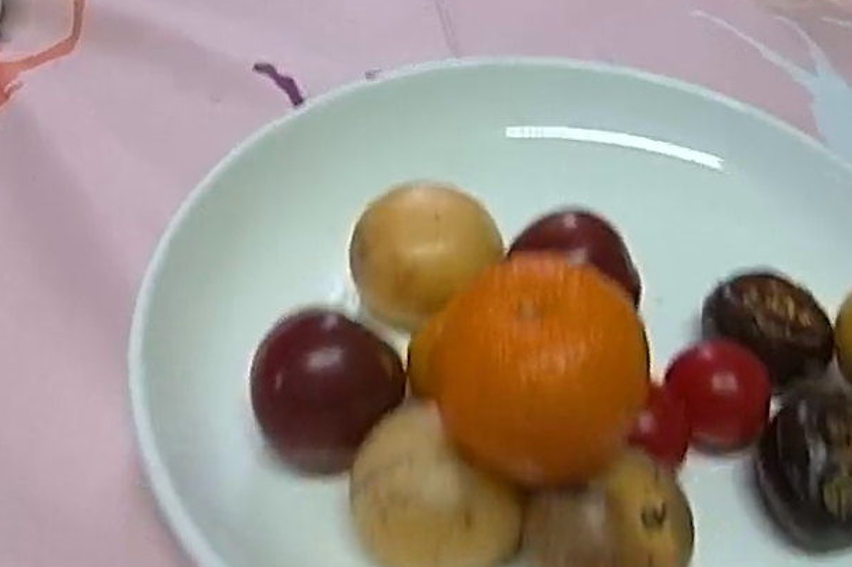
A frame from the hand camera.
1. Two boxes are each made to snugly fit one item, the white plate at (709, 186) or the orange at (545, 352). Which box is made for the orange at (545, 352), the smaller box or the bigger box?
The smaller box.
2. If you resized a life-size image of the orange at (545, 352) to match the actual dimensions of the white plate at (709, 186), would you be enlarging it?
Yes.
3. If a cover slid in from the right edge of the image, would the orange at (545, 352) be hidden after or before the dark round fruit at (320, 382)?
Before.
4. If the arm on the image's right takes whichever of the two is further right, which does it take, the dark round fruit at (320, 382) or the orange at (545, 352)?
The orange.
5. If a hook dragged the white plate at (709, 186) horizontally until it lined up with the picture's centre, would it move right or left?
Left.
